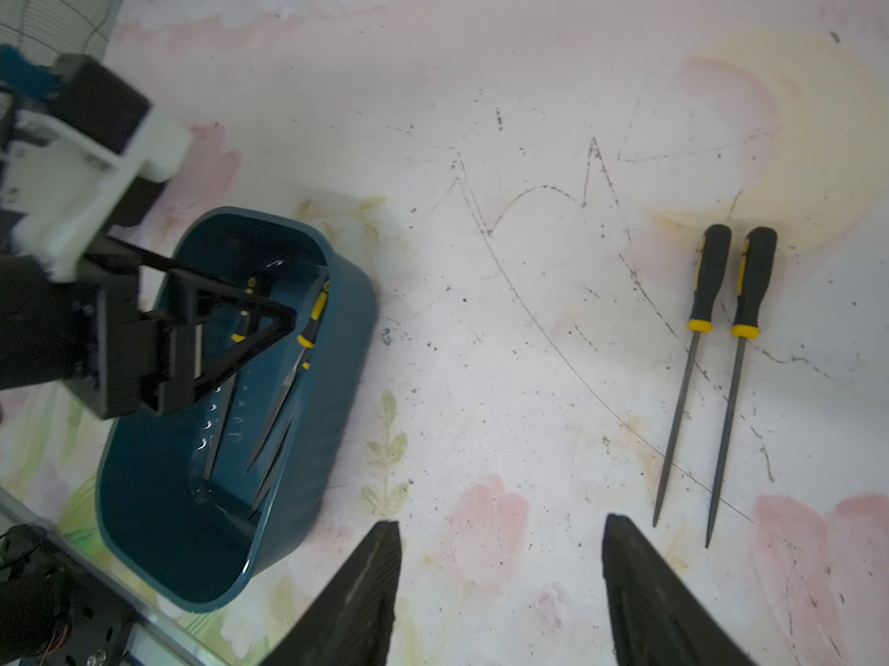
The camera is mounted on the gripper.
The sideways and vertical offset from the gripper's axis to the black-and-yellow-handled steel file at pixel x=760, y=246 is 0.15 metres right and 0.03 metres up.
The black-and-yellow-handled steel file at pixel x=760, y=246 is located 0.22 metres from the end effector's fingertips.
